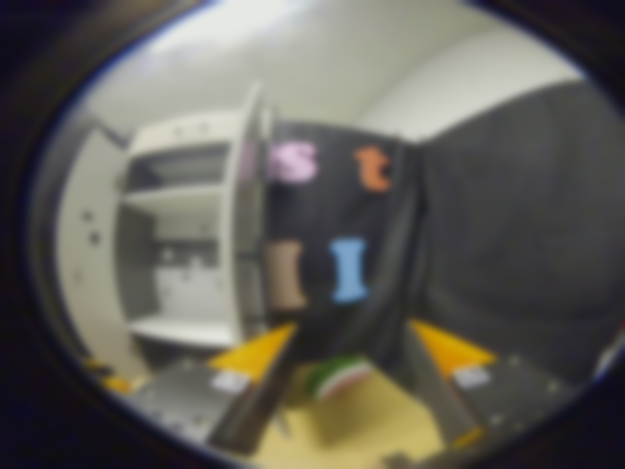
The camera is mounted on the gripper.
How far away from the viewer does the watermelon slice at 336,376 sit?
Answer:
59.1 cm, roughly.
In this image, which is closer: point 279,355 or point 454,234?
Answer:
That would be point 279,355.
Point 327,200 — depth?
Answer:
Around 89.2 cm.
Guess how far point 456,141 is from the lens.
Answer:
Roughly 80.8 cm from the viewpoint.
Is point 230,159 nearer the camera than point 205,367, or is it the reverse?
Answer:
Looks like point 205,367.
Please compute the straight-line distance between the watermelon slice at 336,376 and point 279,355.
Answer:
It's about 70.7 cm.
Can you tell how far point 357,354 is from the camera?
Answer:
Maybe 83.0 cm.
